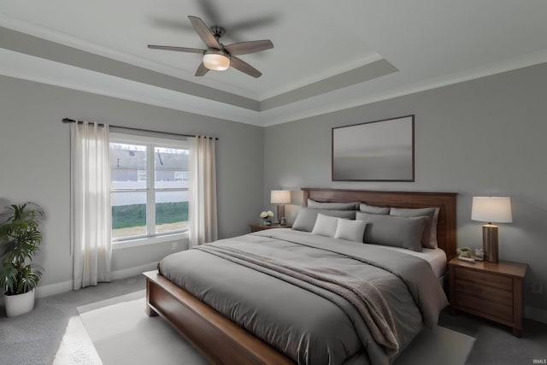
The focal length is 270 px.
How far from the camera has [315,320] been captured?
1509mm

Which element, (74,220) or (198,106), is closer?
(74,220)

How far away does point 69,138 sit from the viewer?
3350 mm

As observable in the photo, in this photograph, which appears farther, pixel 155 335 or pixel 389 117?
pixel 389 117

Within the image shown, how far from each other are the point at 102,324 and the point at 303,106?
12.6 ft

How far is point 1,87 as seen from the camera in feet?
9.59

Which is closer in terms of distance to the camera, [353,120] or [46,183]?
[46,183]

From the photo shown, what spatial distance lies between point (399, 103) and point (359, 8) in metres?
1.96

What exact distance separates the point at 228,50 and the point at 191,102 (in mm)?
1903

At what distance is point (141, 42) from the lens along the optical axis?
2947 millimetres

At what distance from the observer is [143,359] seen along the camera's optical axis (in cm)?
211

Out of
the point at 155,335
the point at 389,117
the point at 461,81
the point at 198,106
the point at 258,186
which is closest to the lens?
the point at 155,335

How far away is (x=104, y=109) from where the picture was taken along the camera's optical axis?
11.8 ft

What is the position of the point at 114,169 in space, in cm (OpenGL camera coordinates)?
(-227, 18, -383)

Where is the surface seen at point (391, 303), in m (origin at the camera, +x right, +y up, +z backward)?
(0.84, -0.87, -1.91)

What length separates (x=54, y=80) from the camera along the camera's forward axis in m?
3.21

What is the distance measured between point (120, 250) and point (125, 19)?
2925mm

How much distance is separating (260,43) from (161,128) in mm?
2433

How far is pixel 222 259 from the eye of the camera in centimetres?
254

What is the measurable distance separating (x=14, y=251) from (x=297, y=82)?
156 inches

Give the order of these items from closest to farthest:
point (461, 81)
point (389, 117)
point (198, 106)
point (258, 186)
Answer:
1. point (461, 81)
2. point (389, 117)
3. point (198, 106)
4. point (258, 186)

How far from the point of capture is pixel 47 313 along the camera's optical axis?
2.81 m

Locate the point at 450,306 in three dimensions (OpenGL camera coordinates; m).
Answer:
(1.82, -1.27, -2.75)
